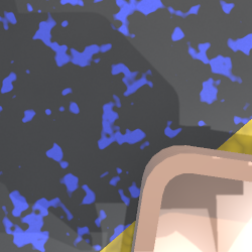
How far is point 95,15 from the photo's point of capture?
0.160 meters

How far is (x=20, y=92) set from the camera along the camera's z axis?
16.3 centimetres

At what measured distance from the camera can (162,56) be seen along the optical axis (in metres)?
0.161

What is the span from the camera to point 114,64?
16.1cm

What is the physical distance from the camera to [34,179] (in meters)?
0.165

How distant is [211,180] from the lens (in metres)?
0.160
